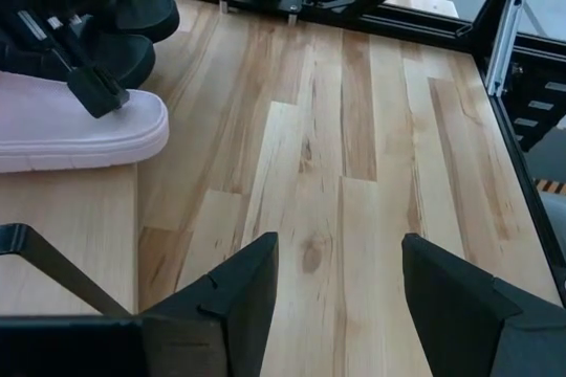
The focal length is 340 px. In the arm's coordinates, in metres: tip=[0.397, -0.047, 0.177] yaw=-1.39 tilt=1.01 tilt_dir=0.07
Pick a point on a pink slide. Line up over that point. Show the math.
Pink slide: pixel (41, 134)
Spot straight below the gripper: (289, 365)
Offset right in the image ≈ -0.200 m
Offset up in the image ≈ 0.136 m
Image right, in the arm's axes = (cos(yaw), sin(yaw)) = (cos(-1.39), sin(-1.39)) = (0.180, -0.984)
Image up, in the arm's axes = (-sin(yaw), cos(yaw)) = (0.984, 0.180)
Move = offset right × image right + offset up × image up = -0.200 × (0.180, -0.984) + 0.136 × (0.984, 0.180) = (0.098, 0.221) m
New position = tip + move = (0.397, -0.047) + (0.098, 0.221) = (0.495, 0.174) m
Distance to move = √(0.098² + 0.221²) = 0.242 m
Lined up to begin with (within 0.02 m)? 0.242 ≥ 0.02, so no
